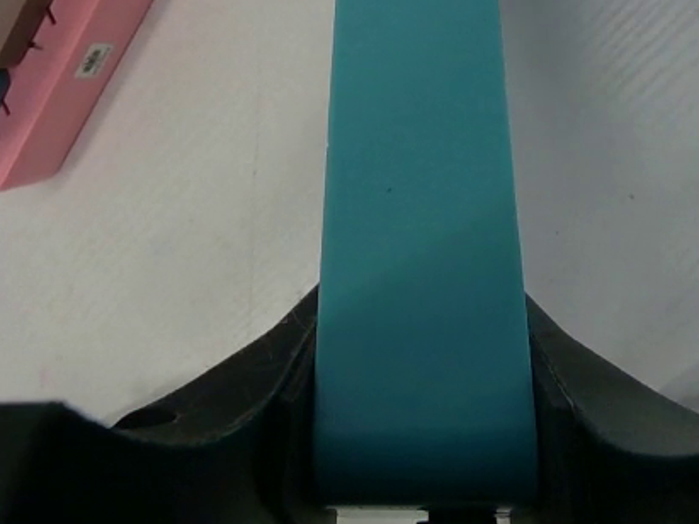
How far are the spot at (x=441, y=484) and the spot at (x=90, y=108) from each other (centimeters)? 24.0 centimeters
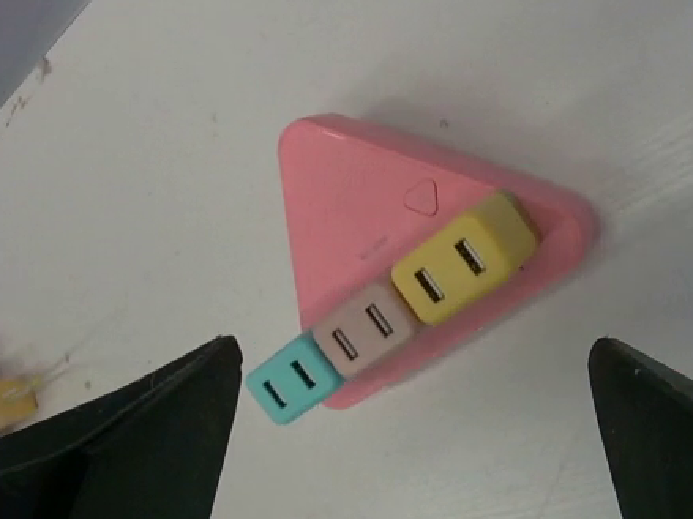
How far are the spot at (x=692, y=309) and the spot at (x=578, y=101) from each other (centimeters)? 9.5 centimeters
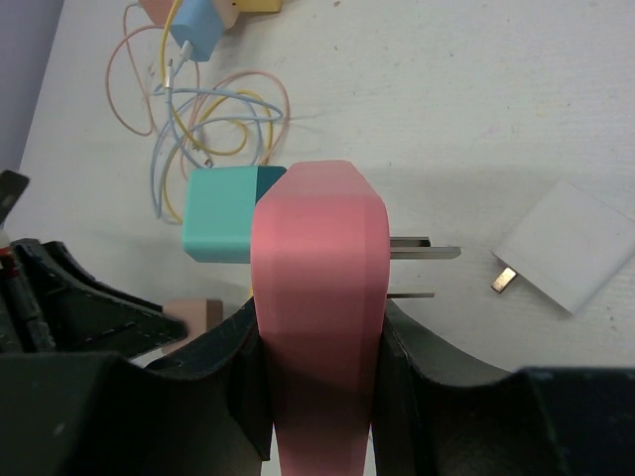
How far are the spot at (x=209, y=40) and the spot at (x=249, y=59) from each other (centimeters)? 4.4 centimeters
